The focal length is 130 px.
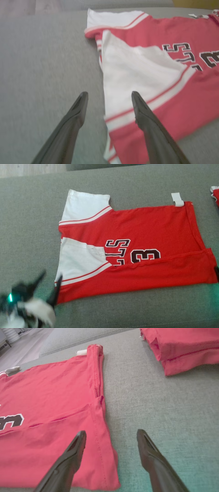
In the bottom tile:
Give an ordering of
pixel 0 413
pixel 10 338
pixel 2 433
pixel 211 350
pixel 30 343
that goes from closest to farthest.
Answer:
1. pixel 211 350
2. pixel 2 433
3. pixel 0 413
4. pixel 30 343
5. pixel 10 338

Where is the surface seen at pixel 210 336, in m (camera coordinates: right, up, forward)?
(0.118, 0.087, 0.152)

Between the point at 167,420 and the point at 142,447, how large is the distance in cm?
6.3

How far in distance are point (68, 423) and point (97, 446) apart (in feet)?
0.176

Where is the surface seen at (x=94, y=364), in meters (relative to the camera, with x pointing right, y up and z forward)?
(-0.023, 0.072, 0.211)

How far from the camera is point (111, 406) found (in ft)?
0.533

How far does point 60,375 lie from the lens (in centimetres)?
23.4

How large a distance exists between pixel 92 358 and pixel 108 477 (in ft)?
0.611

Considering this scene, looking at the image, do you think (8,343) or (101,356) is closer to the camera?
(101,356)

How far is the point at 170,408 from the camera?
0.141 m

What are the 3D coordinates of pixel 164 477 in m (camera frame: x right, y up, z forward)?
(0.029, -0.036, 0.063)

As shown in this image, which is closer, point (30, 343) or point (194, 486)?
point (194, 486)

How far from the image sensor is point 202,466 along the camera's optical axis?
0.101m

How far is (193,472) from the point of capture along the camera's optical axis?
0.099 m

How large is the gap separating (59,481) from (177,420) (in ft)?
0.399

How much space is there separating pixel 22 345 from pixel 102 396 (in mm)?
2854

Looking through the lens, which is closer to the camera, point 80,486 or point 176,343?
point 80,486

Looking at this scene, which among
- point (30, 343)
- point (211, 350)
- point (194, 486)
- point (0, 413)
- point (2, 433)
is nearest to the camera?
point (194, 486)

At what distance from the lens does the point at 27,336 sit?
109.55 inches

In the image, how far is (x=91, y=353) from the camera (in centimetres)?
22.9

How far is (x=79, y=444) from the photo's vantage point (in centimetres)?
8.9

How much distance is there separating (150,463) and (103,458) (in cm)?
5.1

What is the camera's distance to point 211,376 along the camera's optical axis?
156mm
